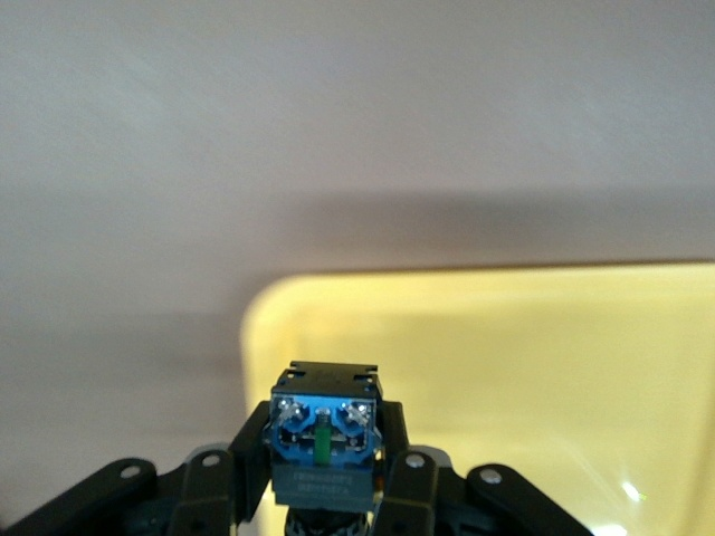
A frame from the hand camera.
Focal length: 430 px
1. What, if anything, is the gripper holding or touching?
The gripper does not appear to be holding or touching anything in view.
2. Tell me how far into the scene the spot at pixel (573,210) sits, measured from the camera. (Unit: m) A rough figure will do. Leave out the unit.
0.25
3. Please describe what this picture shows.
The picture shows a black gripper mechanism with a blue and green central component, in front of a yellow tray-like object with a rounded corner on a plain grey surface.
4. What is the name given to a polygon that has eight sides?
A polygon with eight sides is called an octagon.
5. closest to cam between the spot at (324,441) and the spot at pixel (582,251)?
spot at (324,441)
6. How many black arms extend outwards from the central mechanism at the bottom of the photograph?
Two arms
